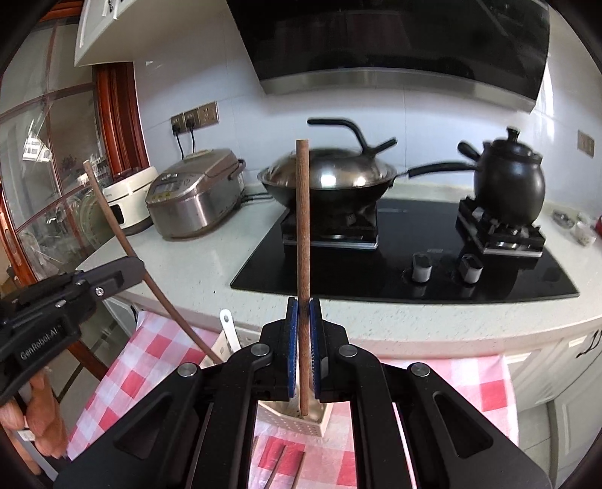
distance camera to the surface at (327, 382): 7.0 centimeters
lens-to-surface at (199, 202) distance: 57.7 centimeters
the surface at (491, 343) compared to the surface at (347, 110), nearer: the surface at (491, 343)
